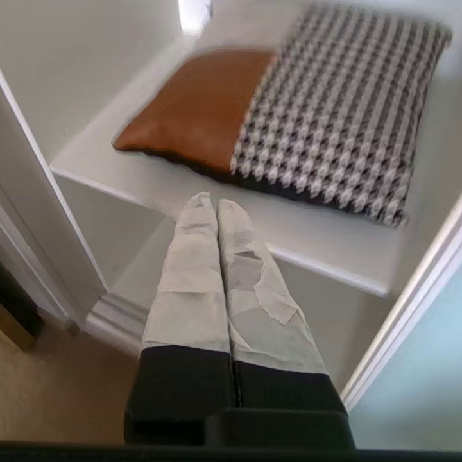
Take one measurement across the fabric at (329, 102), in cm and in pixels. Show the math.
True span ≈ 22.5 cm
Edges: (260, 85), (418, 125)
Span in the image = √((418 − 260)² + (125 − 85)²) = 163 px
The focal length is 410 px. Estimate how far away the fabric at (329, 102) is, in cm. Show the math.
Distance = focal length × true span ÷ span in the image = 410 × 22.5 ÷ 163 = 56.6 cm
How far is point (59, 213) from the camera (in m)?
0.85
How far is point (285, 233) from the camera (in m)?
0.58
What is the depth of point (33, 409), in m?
1.07
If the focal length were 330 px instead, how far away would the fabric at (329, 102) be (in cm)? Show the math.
Distance = focal length × true span ÷ span in the image = 330 × 22.5 ÷ 163 = 45.6 cm
